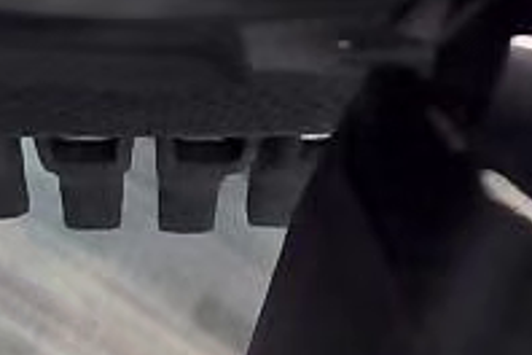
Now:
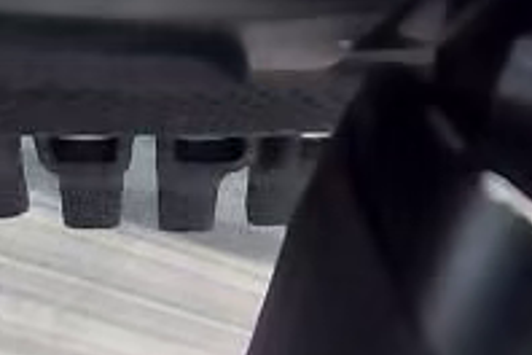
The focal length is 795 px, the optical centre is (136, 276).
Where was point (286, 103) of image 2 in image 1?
on the gripper
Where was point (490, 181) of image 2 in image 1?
on the gripper
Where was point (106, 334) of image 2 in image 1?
out of view
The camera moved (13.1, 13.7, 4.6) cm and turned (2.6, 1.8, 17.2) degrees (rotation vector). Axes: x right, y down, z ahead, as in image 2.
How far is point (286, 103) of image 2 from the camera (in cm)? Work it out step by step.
Match in image 1: it moves with the camera, so can't triangulate
Depth ~ 6.7 cm
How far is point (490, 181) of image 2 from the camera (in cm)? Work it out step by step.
Match in image 1: it moves with the camera, so can't triangulate
Depth ~ 4.7 cm
